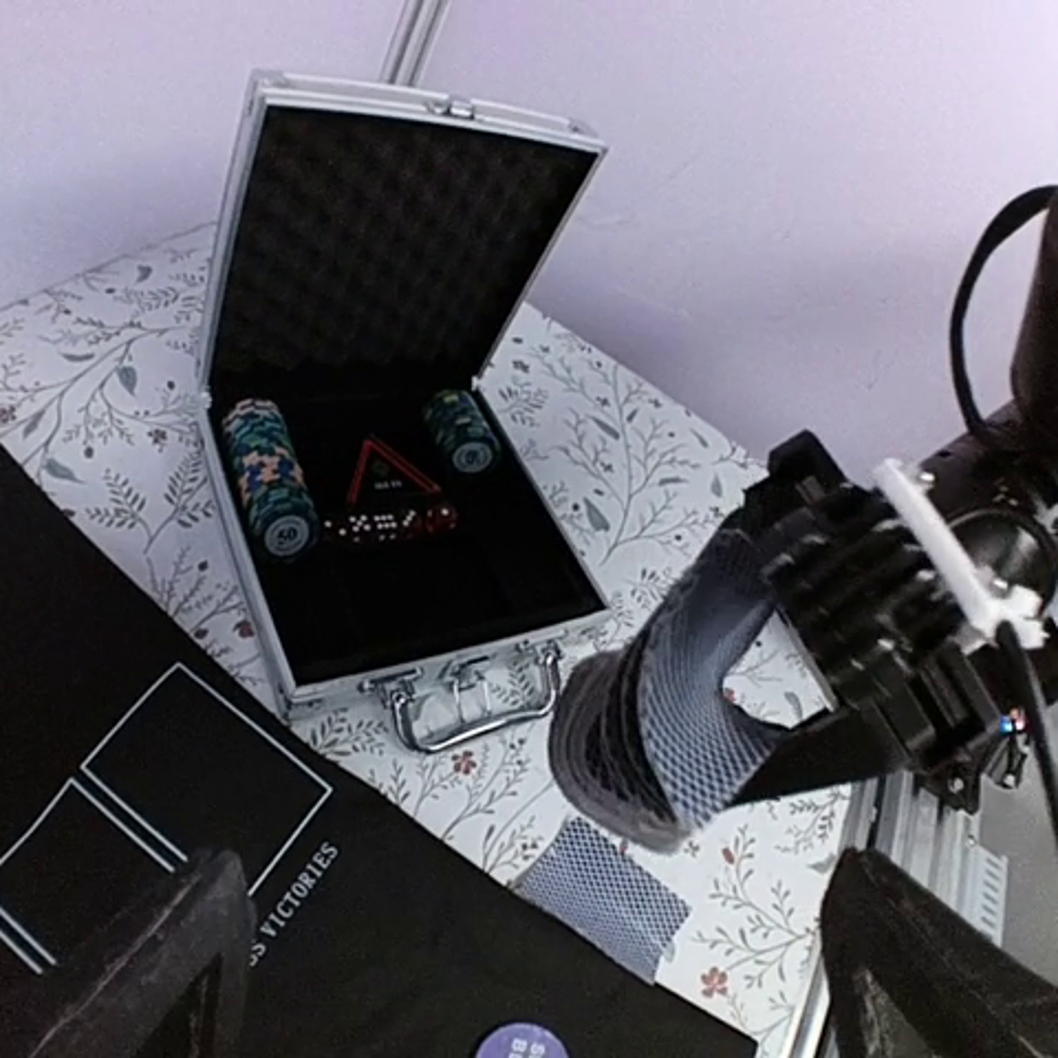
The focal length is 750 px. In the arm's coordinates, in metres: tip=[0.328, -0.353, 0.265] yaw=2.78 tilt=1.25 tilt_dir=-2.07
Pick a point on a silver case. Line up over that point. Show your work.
Silver case: pixel (457, 671)
Spot straight below the gripper: (305, 1025)
Gap right in the picture ~ 0.052 m
Gap up in the picture ~ 0.192 m
Picture right, in the arm's axes = (cos(yaw), sin(yaw)) = (cos(2.78), sin(2.78)) = (-0.935, 0.354)
Picture up, in the arm's axes = (-sin(yaw), cos(yaw)) = (-0.354, -0.935)
Move = gap right * picture right + gap up * picture up = 0.052 * (-0.935, 0.354) + 0.192 * (-0.354, -0.935) = (-0.117, -0.161) m
New position = tip + move = (0.328, -0.353) + (-0.117, -0.161) = (0.211, -0.514) m
Length of the move = sqrt((-0.117)**2 + (-0.161)**2) = 0.199 m
Lined up before the move (within 0.02 m)? 0.199 >= 0.02, so no
